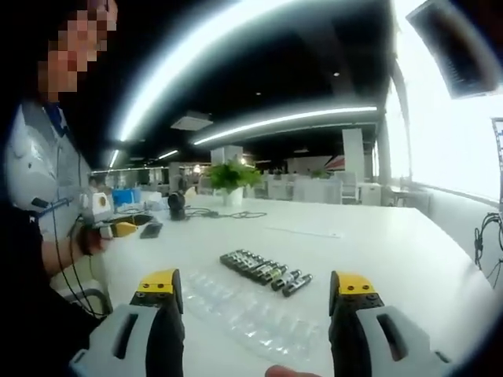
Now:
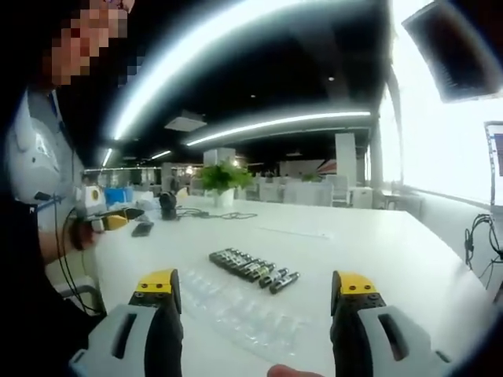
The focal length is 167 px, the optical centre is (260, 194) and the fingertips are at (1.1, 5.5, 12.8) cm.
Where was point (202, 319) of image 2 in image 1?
[214, 323]
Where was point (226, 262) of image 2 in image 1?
[238, 264]
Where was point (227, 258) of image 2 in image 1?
[238, 260]
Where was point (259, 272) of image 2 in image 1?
[272, 275]
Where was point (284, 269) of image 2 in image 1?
[296, 270]
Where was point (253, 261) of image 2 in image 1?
[265, 262]
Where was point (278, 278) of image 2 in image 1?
[291, 280]
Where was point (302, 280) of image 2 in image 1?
[315, 282]
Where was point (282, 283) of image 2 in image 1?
[295, 286]
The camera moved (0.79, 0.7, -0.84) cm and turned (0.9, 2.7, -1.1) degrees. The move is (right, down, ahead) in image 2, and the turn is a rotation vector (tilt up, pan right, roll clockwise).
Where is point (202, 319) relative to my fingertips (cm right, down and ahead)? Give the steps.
In image 1: (214, 323)
Lens distortion: too large to triangulate
Estimated depth ≈ 17.7 cm
Right of the camera ≈ -8.3 cm
Down from the camera ≈ 17.9 cm
Offset = (right, down, depth) - fingertips = (-8.3, 17.9, 17.7) - (1.1, 5.5, 12.8) = (-9.4, 12.4, 4.9) cm
Between the fingers? no
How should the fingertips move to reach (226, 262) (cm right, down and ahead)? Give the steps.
In image 1: (238, 264)
Lens distortion: small
Without the rotation = (238, 264) rotated by (-0.9, -2.7, 1.1) degrees = (228, 267)
Disparity in y = 267 - 262 = 5 px, too small to triangulate
Estimated depth ≈ 34.1 cm
Right of the camera ≈ -7.5 cm
Down from the camera ≈ 15.2 cm
Offset = (right, down, depth) - fingertips = (-7.5, 15.2, 34.1) - (1.1, 5.5, 12.8) = (-8.6, 9.7, 21.3) cm
Between the fingers? no
